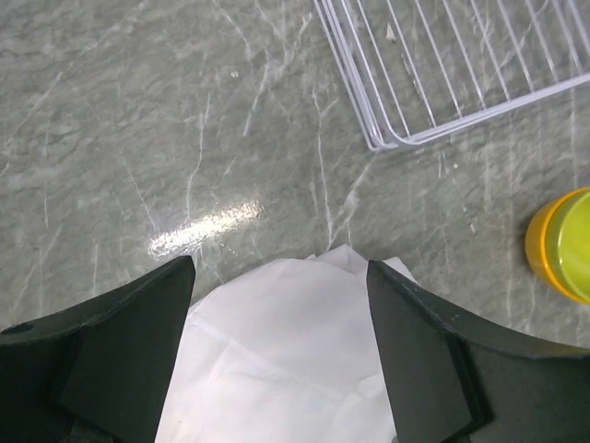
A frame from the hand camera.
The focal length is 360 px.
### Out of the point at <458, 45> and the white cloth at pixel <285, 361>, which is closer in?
The white cloth at pixel <285, 361> is closer.

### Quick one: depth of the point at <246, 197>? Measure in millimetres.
It's 374 millimetres away.

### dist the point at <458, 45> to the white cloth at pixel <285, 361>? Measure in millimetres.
Somewhere around 383 millimetres.

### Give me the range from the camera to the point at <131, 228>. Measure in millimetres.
Close to 364 millimetres.

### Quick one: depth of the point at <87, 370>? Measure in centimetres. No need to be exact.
The camera is 8 centimetres from the point at <87, 370>.

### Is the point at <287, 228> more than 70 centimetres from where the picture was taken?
No.

